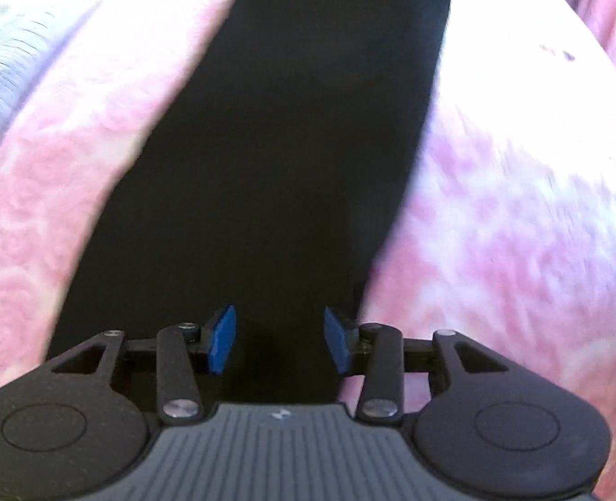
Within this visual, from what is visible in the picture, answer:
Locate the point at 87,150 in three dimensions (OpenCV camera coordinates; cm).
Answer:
(-21.6, -9.7, 27.3)

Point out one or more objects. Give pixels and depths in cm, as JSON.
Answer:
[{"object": "black garment", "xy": [310, 143], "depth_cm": 23.8}, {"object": "pink rose-patterned bedcover", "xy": [38, 211], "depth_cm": 25.3}]

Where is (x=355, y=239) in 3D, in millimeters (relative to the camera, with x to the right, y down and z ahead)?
(29, -7, 207)

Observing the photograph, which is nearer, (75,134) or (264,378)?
(264,378)

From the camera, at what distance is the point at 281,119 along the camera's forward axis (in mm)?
249

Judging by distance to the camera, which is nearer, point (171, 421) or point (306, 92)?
point (171, 421)

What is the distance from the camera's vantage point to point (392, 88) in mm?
249

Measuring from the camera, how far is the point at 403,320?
0.186 meters

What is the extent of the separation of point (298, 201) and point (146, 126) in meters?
0.170

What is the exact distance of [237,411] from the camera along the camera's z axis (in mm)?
62

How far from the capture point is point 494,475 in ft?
0.134

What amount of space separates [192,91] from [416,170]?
212 millimetres

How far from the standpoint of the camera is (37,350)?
0.197m

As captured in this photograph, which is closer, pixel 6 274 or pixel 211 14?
pixel 6 274

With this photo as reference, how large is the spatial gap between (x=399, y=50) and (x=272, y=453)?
1.040 ft

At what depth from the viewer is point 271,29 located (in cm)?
29.9

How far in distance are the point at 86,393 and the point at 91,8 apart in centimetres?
70.2

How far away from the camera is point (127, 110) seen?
0.285m
